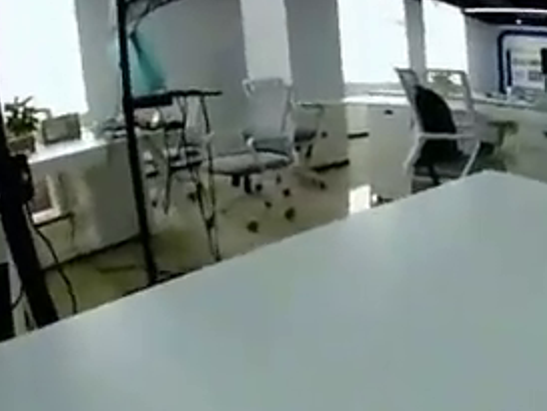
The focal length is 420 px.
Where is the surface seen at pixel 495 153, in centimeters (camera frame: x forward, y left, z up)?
(240.1, -138.9, 37.6)

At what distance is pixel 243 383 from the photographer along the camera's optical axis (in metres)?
0.235

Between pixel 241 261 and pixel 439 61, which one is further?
pixel 439 61

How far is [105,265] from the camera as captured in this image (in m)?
2.416

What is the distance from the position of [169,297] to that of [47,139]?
2488 millimetres

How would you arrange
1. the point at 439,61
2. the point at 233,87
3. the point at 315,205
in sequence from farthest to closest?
1. the point at 439,61
2. the point at 233,87
3. the point at 315,205

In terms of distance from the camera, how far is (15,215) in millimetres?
468

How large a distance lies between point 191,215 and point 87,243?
77.5 centimetres

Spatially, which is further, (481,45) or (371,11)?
(481,45)

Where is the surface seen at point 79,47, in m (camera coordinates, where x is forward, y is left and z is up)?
(3.969, 1.990, 1.768)

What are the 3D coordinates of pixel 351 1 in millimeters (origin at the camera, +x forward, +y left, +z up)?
(5084, -1048, 2724)

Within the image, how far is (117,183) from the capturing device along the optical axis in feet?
8.499

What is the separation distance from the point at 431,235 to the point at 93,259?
2505 millimetres

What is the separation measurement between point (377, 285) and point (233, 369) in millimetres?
153

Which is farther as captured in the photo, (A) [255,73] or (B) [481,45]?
(B) [481,45]

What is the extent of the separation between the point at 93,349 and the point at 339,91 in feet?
14.392

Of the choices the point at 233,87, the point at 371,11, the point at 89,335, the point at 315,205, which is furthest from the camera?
the point at 371,11

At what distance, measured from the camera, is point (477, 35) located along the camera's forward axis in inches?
253.06

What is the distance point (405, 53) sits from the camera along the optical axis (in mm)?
5826

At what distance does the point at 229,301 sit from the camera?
33.6 cm

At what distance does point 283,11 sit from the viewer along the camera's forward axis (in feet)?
12.593

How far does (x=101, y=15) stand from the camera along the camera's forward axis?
4.044 metres

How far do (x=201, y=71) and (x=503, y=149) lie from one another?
325.9cm
